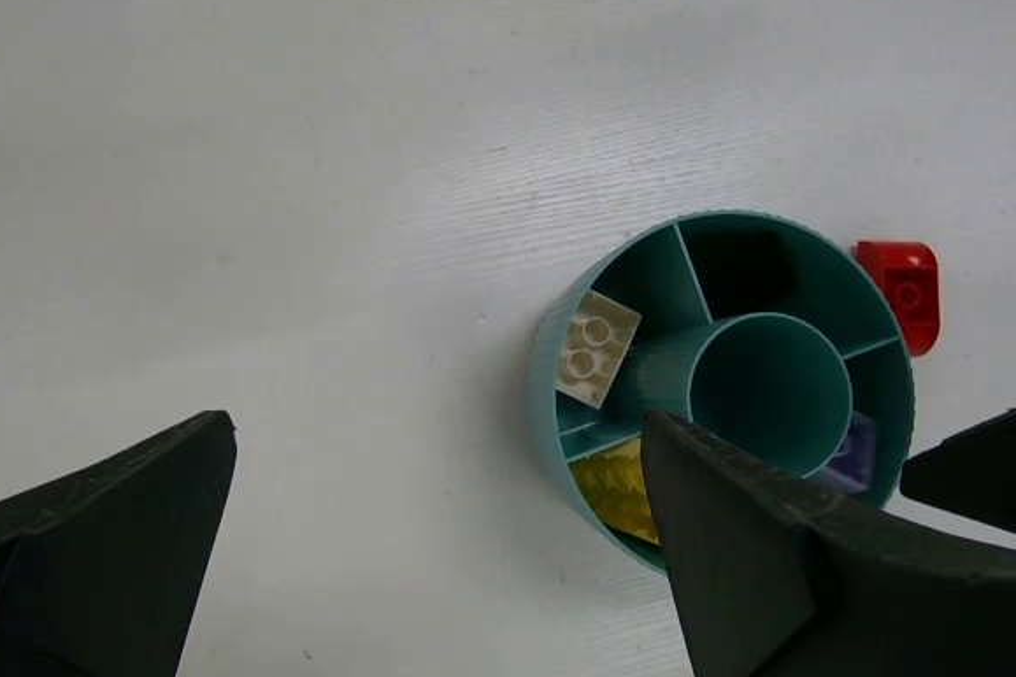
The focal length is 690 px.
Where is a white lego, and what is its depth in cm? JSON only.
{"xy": [601, 332], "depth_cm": 31.2}
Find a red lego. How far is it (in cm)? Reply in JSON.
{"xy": [901, 265], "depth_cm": 35.0}
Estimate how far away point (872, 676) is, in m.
0.067
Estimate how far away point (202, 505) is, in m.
0.133
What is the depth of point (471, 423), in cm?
35.1
